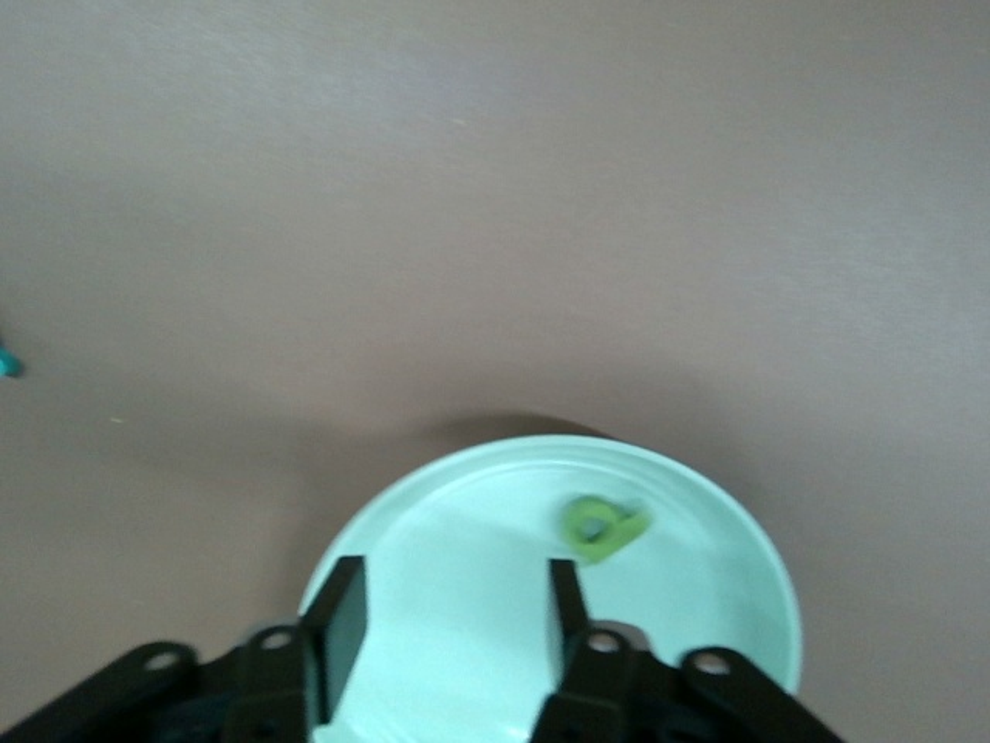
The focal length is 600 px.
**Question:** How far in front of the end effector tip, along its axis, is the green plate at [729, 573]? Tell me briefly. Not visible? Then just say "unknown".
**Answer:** The green plate at [729, 573]: 7.3cm.

